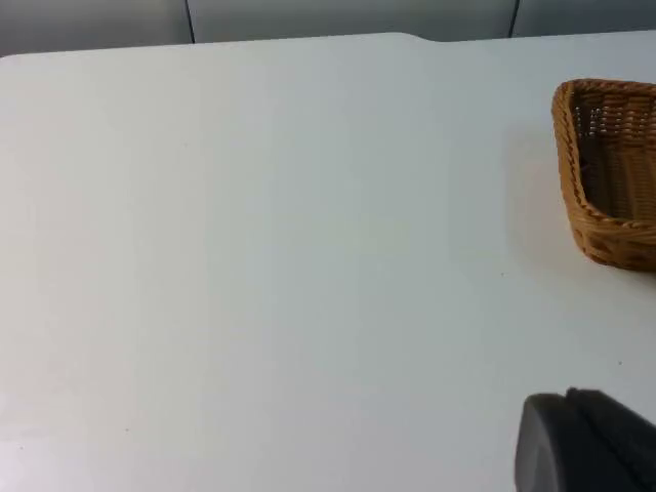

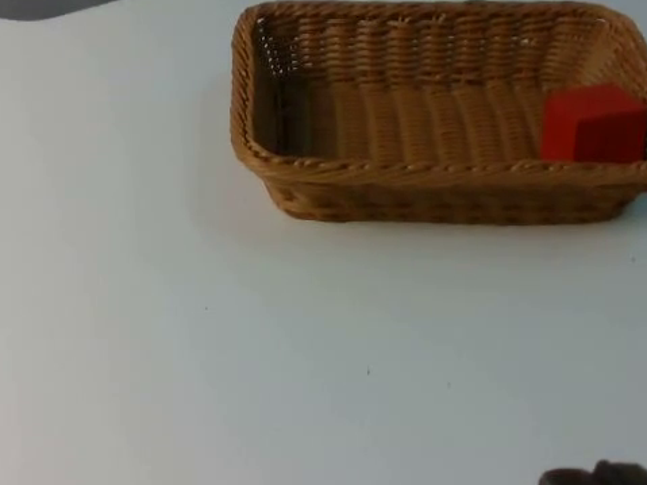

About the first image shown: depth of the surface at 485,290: 19.9 inches
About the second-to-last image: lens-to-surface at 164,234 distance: 21.5 inches
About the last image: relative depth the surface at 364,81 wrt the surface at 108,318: 6.7 inches
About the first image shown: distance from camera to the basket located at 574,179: 20.2 inches
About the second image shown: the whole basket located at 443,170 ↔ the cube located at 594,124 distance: 4.3 inches
